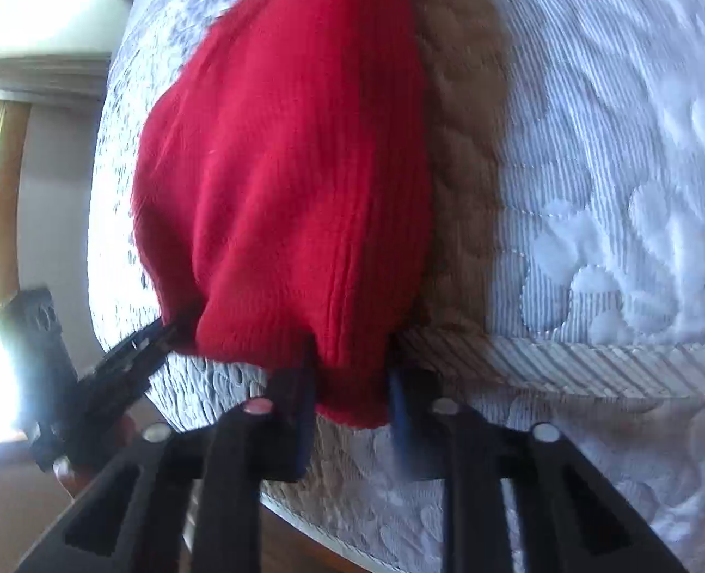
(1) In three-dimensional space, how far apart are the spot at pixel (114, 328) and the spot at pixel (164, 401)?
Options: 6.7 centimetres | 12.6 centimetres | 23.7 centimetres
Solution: 23.7 centimetres
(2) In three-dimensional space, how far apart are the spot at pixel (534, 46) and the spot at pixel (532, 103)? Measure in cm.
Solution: 2.5 centimetres
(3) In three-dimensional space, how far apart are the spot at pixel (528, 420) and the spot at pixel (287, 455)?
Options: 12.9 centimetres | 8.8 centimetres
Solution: 8.8 centimetres
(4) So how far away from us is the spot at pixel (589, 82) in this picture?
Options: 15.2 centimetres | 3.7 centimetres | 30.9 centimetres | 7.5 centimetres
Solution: 7.5 centimetres
